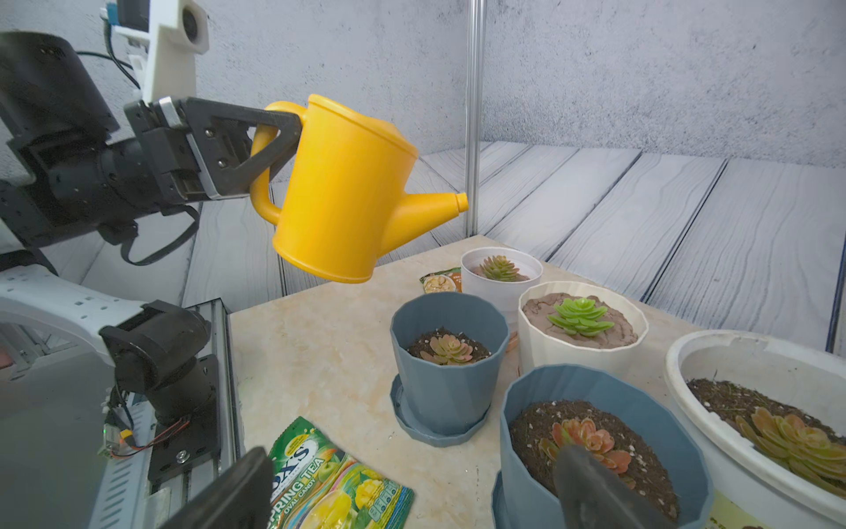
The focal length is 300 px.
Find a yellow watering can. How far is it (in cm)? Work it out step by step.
Pixel: (348, 192)
Edges: (277, 252), (396, 128)
Size in the image = sqrt((396 - 277)**2 + (252 - 128)**2) = 172 px
Real size ~ 13.0 cm
Depth = focal length * real size / size in the image = 300 * 13.0 / 172 = 22.7 cm
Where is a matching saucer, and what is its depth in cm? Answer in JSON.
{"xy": [432, 437], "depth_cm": 34.7}
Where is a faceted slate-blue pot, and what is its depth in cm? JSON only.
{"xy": [448, 398], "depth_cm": 31.2}
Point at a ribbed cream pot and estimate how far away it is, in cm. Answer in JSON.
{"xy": [582, 355], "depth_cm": 29.8}
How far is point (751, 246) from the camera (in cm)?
45.0
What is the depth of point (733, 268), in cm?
47.2
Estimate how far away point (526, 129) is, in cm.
74.7
